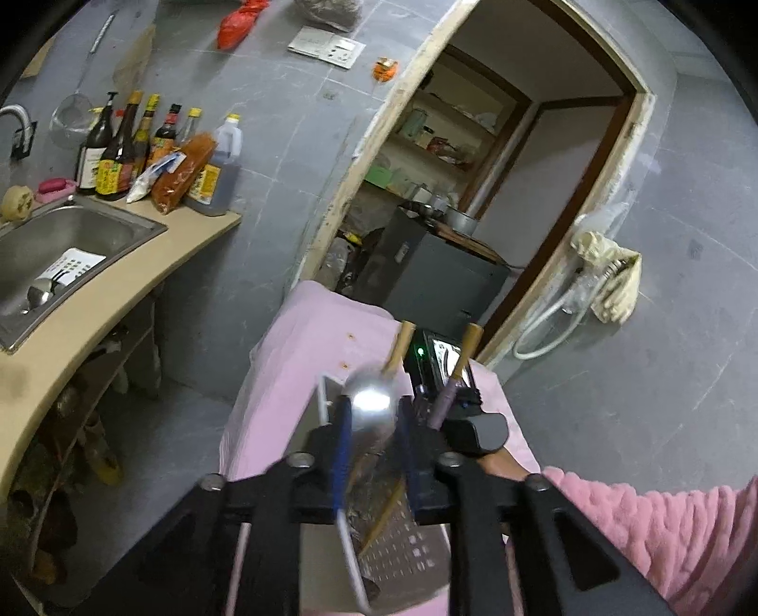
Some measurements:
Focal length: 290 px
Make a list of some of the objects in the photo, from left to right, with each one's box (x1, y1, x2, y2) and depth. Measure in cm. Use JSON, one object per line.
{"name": "brown plastic bag", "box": [151, 132, 217, 214], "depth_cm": 47.2}
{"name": "clear plastic jug", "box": [184, 114, 243, 216], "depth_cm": 54.2}
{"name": "black electronic device", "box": [404, 329, 509, 457], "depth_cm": 21.6}
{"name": "yellow rubber glove", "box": [571, 231, 642, 324], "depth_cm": 61.2}

